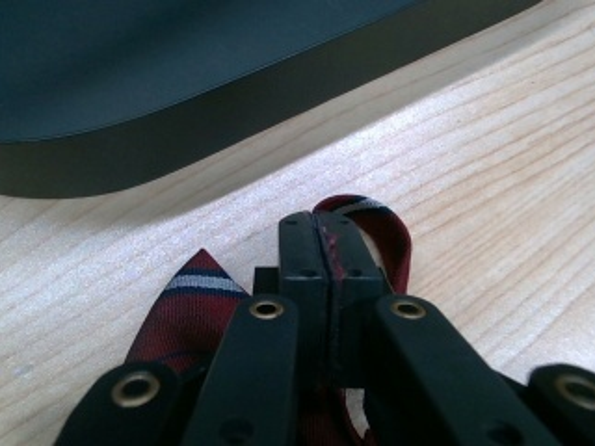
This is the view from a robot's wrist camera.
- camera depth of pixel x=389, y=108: 0.137 metres.
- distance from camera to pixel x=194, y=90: 0.131 metres.
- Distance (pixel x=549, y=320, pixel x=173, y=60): 0.140 metres.
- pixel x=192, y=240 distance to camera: 0.114 metres.
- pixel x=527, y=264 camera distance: 0.120 metres.
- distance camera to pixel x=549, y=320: 0.115 metres.
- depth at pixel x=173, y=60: 0.135 metres.
